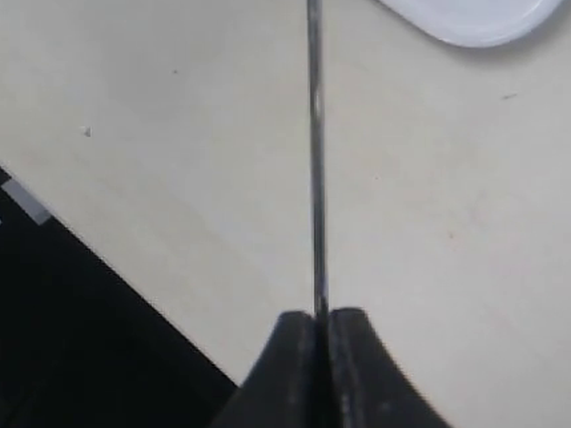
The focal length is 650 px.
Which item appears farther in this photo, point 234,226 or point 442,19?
point 234,226

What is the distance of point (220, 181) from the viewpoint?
26.3 centimetres

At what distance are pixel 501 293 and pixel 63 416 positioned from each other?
0.712 ft

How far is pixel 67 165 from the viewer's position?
0.275 meters

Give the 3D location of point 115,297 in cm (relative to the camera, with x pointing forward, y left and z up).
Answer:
(40.6, 10.3, -5.0)

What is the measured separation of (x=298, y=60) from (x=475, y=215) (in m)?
0.089

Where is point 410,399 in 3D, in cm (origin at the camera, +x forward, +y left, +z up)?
(8.5, -1.6, -2.4)

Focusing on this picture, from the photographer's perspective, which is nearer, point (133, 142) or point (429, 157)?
point (429, 157)

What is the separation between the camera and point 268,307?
26.9 cm

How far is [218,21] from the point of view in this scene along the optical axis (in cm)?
25.0

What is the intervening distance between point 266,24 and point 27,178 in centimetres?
12.0

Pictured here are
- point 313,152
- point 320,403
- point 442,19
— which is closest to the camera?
point 320,403

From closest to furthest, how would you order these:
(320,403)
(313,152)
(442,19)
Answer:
(320,403) → (442,19) → (313,152)

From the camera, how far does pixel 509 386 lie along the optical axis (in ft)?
0.839

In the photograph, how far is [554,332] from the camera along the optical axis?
9.77 inches

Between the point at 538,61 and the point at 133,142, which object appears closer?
the point at 538,61

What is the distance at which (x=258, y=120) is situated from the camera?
0.836 ft

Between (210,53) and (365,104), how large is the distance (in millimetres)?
63

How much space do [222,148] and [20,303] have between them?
231 mm

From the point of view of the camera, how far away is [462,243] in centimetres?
24.8

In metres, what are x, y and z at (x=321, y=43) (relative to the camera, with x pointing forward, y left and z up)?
(0.244, -0.013, 0.064)

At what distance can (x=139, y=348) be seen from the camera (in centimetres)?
39.4

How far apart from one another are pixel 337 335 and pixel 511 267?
0.162 m
